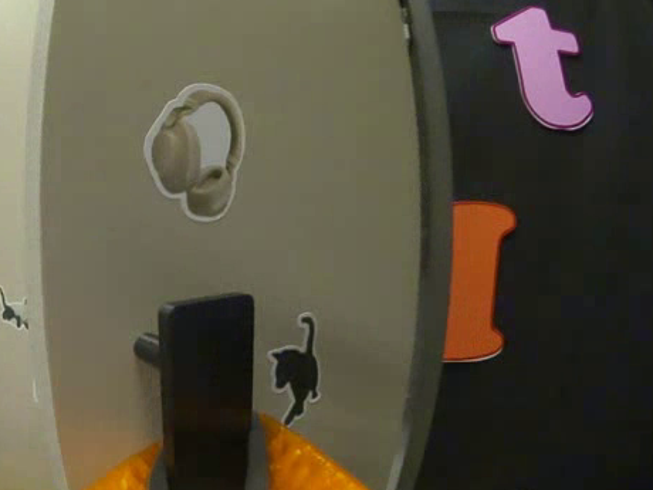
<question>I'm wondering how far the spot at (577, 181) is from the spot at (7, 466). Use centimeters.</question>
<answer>approximately 116.2 cm</answer>
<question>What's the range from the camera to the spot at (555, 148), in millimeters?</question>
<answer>approximately 923 mm</answer>
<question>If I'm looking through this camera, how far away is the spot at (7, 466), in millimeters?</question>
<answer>approximately 349 mm</answer>
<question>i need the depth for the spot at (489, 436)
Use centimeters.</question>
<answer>approximately 94.7 cm</answer>
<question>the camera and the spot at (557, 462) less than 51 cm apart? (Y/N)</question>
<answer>N</answer>
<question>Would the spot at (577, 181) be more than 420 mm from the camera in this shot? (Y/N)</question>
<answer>Y</answer>
